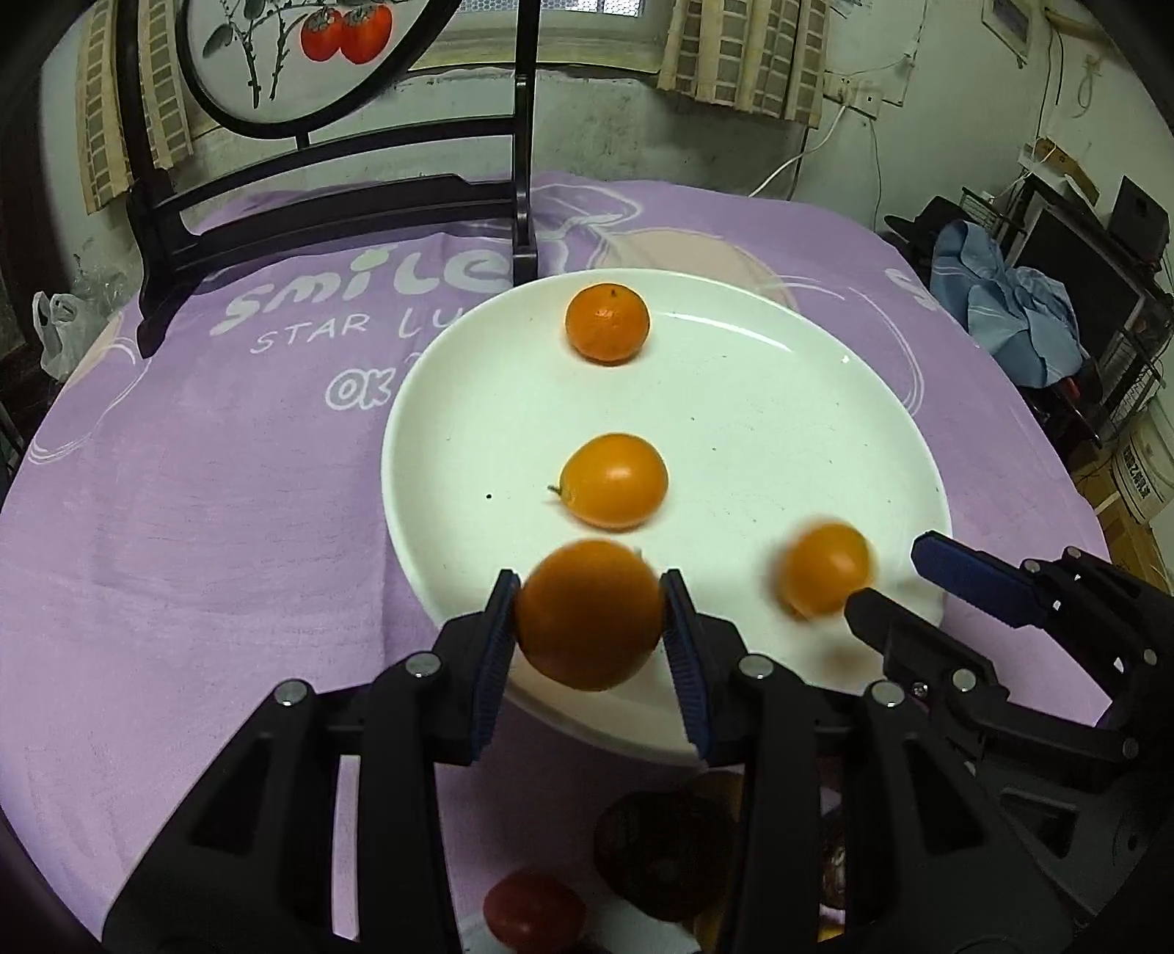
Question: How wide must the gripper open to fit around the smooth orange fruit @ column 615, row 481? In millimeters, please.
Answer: The smooth orange fruit @ column 615, row 481: about 39 mm.

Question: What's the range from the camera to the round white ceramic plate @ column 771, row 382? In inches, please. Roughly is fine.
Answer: 9 in or so.

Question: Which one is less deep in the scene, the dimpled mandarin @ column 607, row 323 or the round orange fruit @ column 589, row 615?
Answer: The round orange fruit, by the look of it.

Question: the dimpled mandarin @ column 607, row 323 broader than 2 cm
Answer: Yep.

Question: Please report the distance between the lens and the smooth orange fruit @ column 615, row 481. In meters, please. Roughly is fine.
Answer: Roughly 0.16 m from the viewpoint.

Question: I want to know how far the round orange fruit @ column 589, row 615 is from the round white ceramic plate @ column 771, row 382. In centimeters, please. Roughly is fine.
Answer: The distance is about 20 cm.

